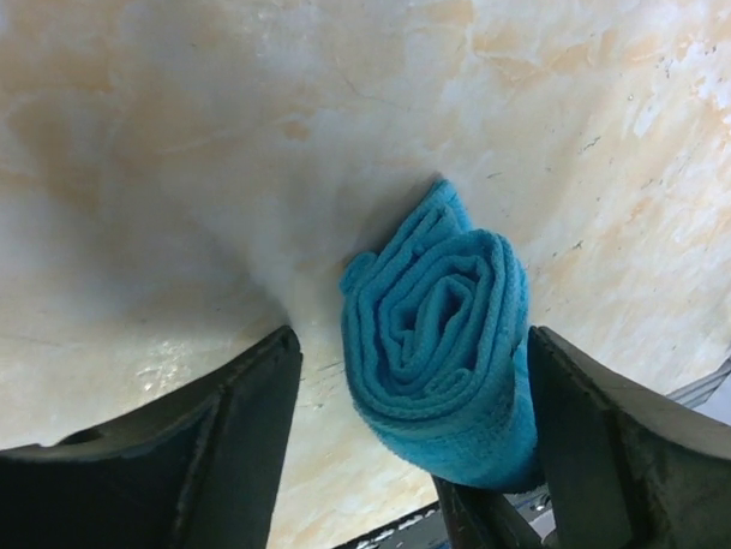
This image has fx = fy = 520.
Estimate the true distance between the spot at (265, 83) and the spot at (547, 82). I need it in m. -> Estimated: 0.09 m.
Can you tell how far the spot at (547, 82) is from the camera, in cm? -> I'd say 15 cm.
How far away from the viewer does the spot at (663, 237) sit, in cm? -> It's about 27 cm away.
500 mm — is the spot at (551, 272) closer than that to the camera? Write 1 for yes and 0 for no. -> 1
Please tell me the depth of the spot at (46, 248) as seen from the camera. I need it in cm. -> The depth is 10 cm.
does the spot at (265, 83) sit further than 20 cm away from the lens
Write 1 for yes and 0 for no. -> 0
